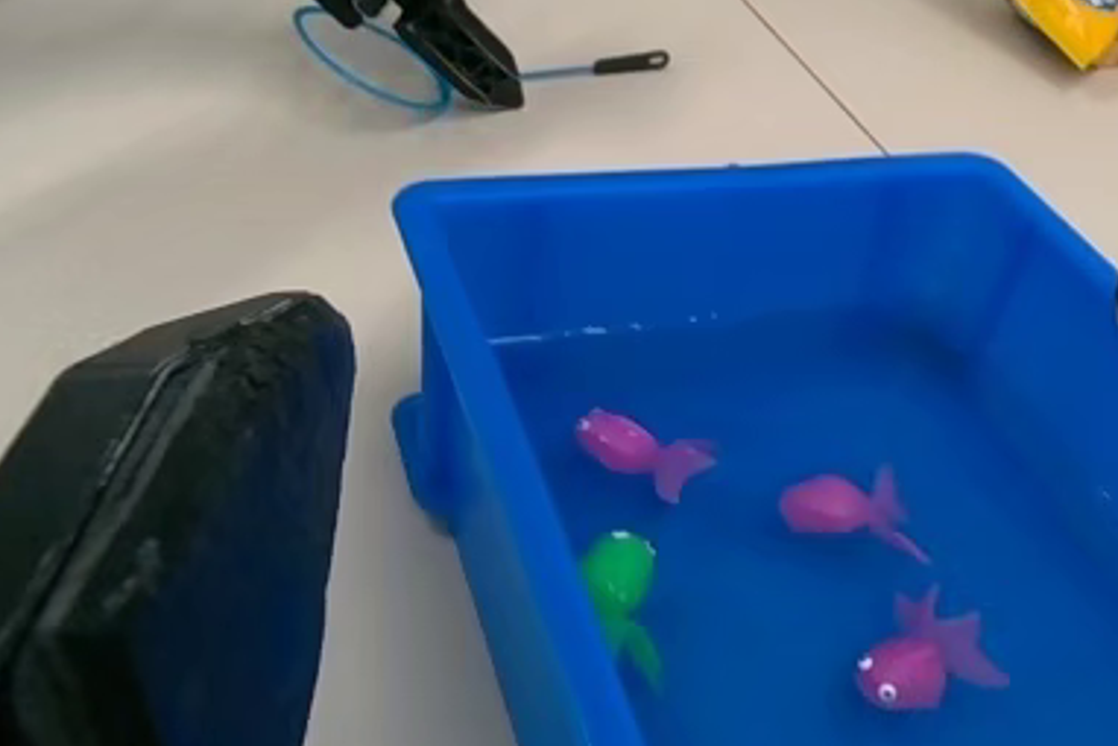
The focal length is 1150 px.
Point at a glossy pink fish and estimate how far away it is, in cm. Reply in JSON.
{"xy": [613, 443], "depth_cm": 31.6}
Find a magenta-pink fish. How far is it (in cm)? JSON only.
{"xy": [905, 677], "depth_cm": 27.4}
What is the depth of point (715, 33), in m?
0.622
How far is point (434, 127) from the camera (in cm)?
49.0
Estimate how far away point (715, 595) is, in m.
0.297
